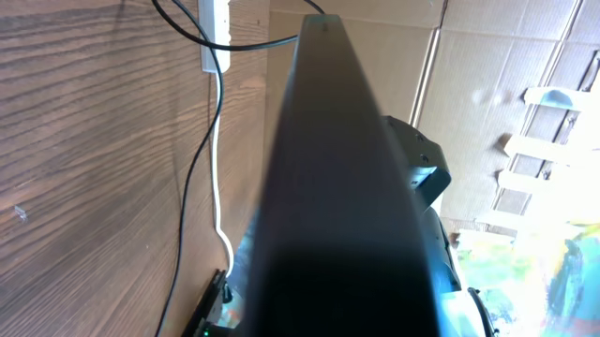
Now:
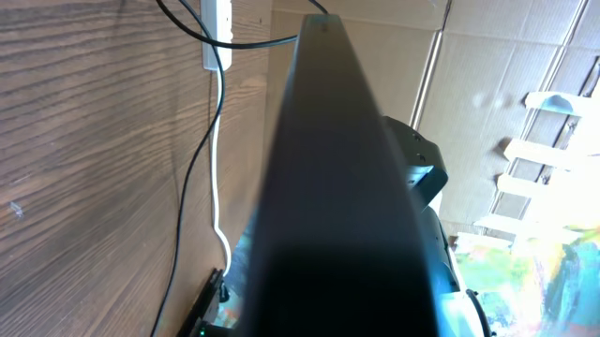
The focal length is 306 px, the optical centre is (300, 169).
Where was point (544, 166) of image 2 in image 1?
[544, 161]
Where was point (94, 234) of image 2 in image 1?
[97, 236]
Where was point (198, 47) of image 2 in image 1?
[196, 49]
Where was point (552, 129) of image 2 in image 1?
[552, 124]
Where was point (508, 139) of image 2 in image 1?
[508, 135]
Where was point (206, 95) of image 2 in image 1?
[206, 97]
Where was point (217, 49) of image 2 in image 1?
[216, 51]
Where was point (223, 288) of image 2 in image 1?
[226, 289]
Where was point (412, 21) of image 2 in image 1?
[410, 20]
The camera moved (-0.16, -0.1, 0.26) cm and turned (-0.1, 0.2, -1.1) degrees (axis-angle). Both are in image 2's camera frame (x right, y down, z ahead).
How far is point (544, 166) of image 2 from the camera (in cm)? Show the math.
Same point in image 1: (544, 161)
Lens distortion: small
Without the rotation = (544, 161) rotated by (0.1, -0.2, 1.1) degrees = (542, 165)
Parallax in x = 542 - 544 = -2 px, too small to triangulate
Estimated depth ≈ 86.6 cm
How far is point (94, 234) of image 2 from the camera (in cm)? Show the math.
Same point in image 1: (97, 236)
Lens distortion: small
Without the rotation = (97, 236) rotated by (0.1, -0.2, 1.1) degrees = (94, 232)
Parallax in y = 232 - 234 = -2 px, too small to triangulate
Estimated depth ≈ 27.2 cm
